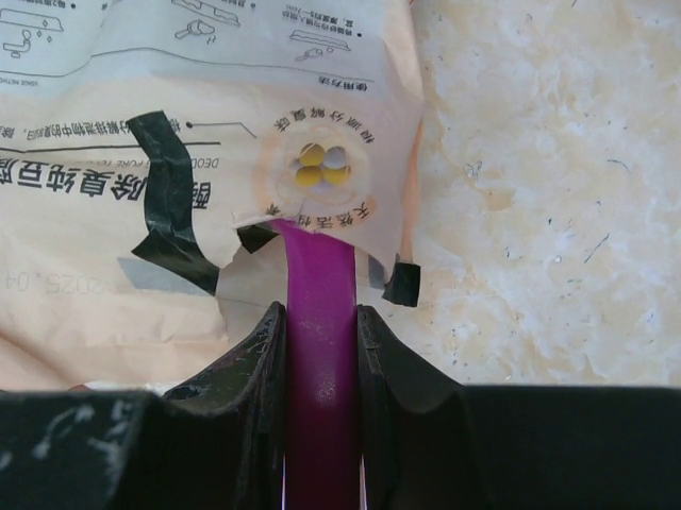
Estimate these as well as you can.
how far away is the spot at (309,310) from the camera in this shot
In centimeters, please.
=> The camera is 13 centimeters from the spot at (309,310).
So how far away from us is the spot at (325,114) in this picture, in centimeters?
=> It's about 14 centimeters away.
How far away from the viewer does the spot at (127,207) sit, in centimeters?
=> It's roughly 15 centimeters from the lens.
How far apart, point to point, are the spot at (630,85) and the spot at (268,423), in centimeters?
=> Somewhere around 30 centimeters.
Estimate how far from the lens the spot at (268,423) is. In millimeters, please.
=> It's roughly 81 millimeters from the lens.
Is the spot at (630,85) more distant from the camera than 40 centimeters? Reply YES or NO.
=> NO
